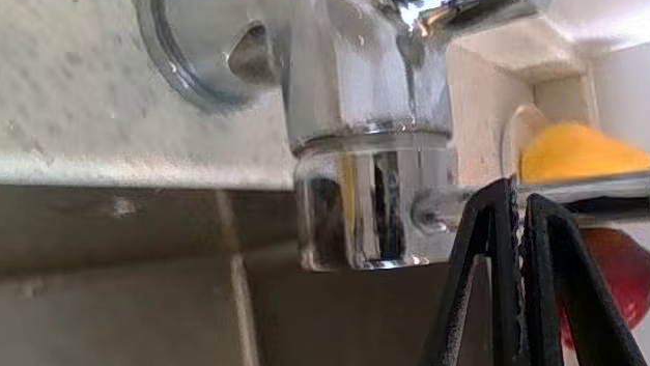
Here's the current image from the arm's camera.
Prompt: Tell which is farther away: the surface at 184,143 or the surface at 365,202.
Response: surface at 184,143

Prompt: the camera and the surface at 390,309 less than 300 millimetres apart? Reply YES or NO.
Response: NO

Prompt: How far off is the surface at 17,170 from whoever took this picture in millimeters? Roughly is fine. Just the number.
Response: 198

